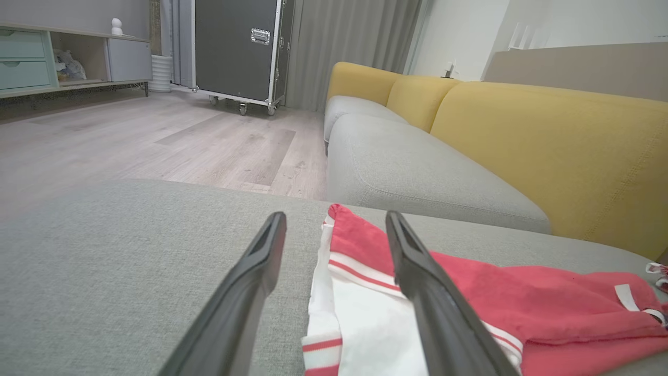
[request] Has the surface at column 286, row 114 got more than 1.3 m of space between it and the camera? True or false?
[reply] True
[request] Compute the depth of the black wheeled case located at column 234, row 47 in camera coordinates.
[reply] 2.15 m
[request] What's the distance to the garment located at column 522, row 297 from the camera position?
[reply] 0.23 m
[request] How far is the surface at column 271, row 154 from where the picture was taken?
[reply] 1.63 m
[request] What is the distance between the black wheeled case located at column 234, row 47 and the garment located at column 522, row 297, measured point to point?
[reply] 2.58 m
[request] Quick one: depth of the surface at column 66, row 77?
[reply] 1.66 m
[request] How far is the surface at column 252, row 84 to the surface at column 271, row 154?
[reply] 1.06 m
